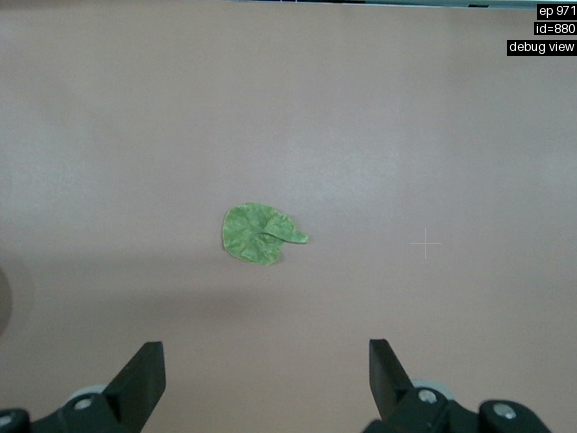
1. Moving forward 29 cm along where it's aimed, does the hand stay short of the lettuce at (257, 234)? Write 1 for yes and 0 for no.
1
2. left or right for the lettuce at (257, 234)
Left.
